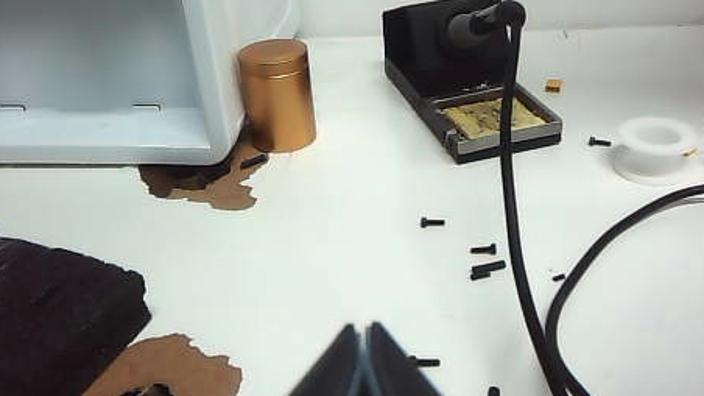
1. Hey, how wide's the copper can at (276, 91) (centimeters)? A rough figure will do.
about 4 cm
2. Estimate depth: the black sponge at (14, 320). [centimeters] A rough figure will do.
about 30 cm
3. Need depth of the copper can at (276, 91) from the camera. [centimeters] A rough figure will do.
about 46 cm
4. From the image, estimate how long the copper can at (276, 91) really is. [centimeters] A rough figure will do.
about 7 cm
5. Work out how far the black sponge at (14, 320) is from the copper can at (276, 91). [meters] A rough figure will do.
about 0.21 m
